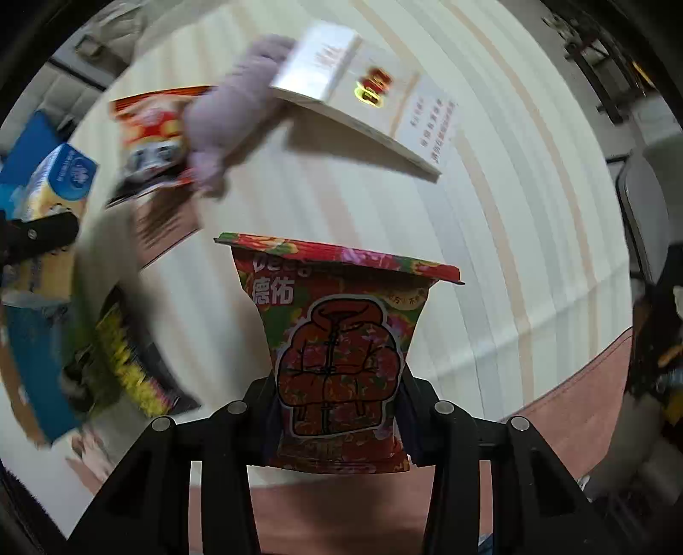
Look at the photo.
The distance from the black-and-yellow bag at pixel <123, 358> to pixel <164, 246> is 0.13 m.
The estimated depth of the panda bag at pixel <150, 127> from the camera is 0.11 m.
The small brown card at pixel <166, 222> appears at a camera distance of 0.16 m.
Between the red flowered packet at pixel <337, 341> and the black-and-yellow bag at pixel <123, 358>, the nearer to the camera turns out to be the red flowered packet.
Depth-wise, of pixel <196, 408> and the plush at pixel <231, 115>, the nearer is the plush at pixel <231, 115>.
